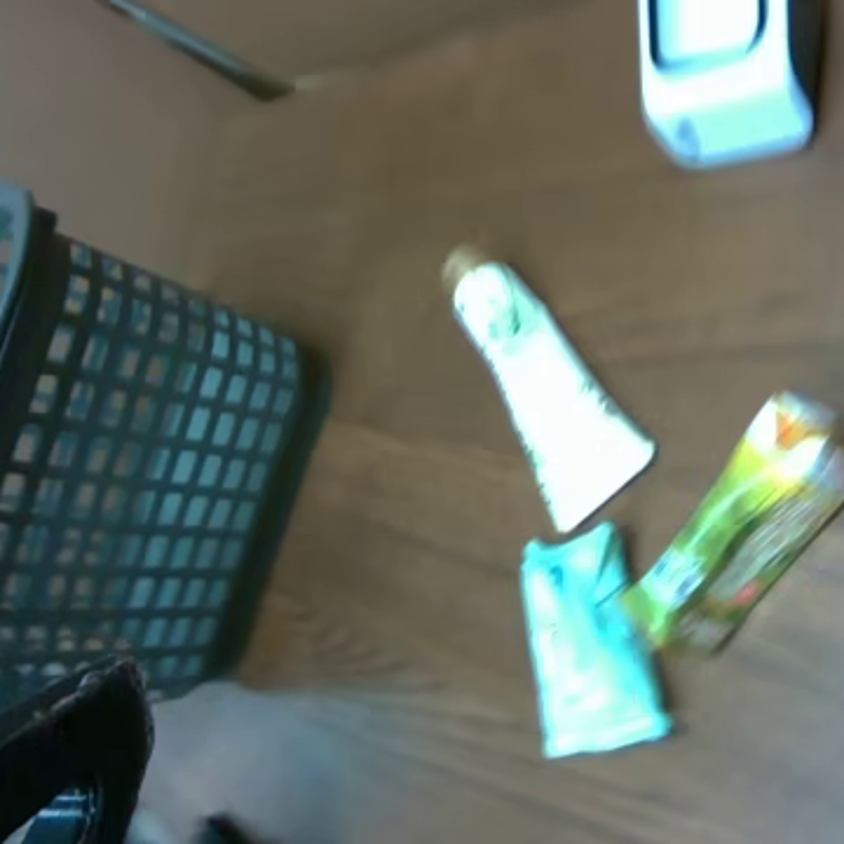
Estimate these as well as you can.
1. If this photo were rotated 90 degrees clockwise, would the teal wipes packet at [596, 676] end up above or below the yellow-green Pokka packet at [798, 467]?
above
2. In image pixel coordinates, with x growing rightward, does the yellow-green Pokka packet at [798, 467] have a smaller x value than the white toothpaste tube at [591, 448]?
no
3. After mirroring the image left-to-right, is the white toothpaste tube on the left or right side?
left
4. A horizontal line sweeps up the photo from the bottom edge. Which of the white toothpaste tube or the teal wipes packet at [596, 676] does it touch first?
the teal wipes packet
